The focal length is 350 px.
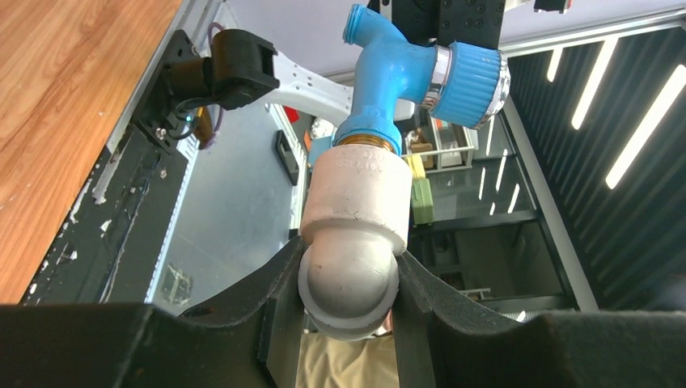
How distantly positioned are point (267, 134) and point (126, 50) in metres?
0.410

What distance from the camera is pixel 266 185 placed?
0.775m

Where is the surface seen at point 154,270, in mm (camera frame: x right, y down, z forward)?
(-229, 86, 407)

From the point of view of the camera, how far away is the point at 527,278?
4.111 meters

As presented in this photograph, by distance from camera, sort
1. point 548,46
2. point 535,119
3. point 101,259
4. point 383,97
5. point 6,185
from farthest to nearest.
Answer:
point 535,119 > point 548,46 > point 101,259 > point 6,185 > point 383,97

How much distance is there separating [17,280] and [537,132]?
16.158ft

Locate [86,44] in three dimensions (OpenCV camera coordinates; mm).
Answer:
(-272, -159, 357)

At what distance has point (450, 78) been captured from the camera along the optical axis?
15.7cm

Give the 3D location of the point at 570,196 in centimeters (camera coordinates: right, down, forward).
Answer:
(245.7, -1.7, 383.8)

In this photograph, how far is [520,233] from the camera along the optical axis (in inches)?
169.00

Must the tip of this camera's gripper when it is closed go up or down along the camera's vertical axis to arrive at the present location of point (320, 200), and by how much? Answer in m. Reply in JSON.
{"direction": "up", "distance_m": 0.018}

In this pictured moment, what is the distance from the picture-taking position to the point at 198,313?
0.040m

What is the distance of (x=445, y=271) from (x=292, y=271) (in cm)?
440.7

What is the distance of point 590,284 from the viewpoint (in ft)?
12.039

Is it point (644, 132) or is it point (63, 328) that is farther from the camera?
point (644, 132)

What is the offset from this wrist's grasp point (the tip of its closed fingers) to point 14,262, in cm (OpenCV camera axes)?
(-26.0, 3.2, 11.9)

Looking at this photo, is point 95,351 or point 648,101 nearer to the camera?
point 95,351

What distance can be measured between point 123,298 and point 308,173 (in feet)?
2.625

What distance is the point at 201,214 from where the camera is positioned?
0.515 meters

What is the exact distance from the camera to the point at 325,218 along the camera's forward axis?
10.8 centimetres

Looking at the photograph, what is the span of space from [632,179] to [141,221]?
11.663 ft

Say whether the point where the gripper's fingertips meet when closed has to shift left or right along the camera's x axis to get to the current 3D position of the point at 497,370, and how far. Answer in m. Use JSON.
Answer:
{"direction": "right", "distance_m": 0.019}

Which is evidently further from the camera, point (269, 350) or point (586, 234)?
point (586, 234)

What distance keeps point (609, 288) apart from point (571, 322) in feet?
14.013

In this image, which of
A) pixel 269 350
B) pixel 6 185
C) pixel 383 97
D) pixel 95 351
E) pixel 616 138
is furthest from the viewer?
pixel 616 138

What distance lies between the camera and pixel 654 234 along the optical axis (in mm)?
2707

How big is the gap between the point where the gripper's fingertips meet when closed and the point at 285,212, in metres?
0.737
